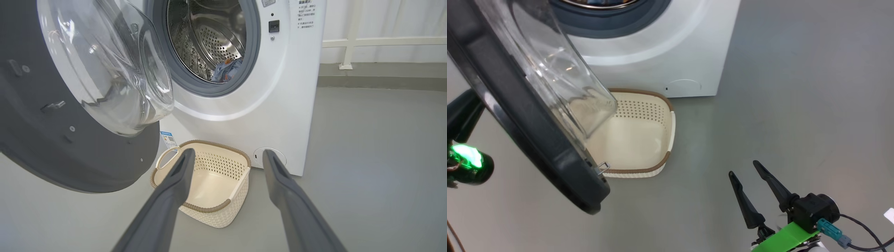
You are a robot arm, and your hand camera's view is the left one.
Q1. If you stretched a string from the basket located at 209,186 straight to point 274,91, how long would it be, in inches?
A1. 14.9

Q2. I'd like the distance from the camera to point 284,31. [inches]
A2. 13.2

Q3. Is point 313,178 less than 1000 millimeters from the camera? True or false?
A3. true

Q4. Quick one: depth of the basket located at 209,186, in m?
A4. 0.588

